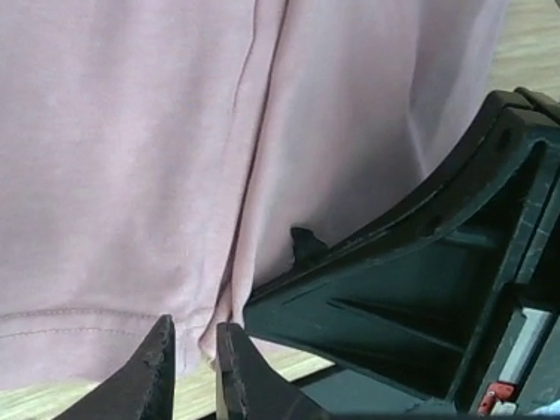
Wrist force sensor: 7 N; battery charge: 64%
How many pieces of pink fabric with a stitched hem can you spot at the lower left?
There is one.
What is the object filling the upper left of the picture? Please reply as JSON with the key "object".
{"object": "pink cloth"}
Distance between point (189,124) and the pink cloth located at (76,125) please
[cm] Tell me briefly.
Roughly 3.9 centimetres in a straight line.
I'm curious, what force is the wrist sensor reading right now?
The wrist force sensor reads 7 N.
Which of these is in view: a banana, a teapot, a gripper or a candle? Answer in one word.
Gripper
